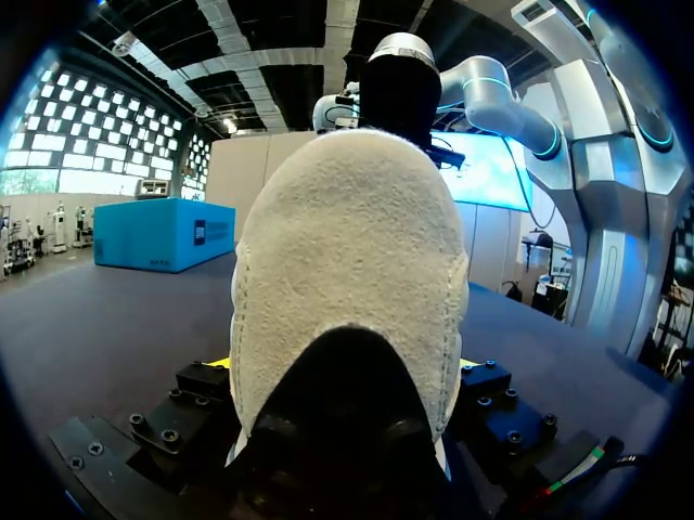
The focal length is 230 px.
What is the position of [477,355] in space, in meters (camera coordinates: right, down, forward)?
(0.121, 0.083, 0.173)

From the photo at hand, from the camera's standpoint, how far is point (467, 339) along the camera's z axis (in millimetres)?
207

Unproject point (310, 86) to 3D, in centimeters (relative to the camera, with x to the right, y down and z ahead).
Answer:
(-84.1, -436.3, 428.0)

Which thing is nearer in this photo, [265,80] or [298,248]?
[298,248]

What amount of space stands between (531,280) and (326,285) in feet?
10.350

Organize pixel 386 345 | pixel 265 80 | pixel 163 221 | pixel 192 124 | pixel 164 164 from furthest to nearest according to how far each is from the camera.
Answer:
pixel 192 124
pixel 164 164
pixel 265 80
pixel 163 221
pixel 386 345

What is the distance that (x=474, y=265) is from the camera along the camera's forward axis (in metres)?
2.329

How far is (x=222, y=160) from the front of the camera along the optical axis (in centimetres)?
225.2

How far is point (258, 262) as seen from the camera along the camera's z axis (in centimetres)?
6.7

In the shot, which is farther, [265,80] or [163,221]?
[265,80]

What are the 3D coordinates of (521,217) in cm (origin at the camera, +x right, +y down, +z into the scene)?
(231.2, -63.3, 231.9)

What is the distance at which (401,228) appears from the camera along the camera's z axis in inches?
2.57

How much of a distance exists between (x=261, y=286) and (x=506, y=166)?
6.807ft

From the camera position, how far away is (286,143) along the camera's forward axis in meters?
2.230

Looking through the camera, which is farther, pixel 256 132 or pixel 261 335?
pixel 256 132

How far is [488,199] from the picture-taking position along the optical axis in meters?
1.567

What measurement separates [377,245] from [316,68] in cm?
590.0

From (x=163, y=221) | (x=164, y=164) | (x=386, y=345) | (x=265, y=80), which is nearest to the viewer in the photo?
(x=386, y=345)

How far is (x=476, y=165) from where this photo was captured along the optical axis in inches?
61.92

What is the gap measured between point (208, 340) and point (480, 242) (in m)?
2.704

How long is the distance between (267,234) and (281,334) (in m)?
0.031

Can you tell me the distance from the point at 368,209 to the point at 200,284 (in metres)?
0.343

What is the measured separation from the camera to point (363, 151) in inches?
2.54
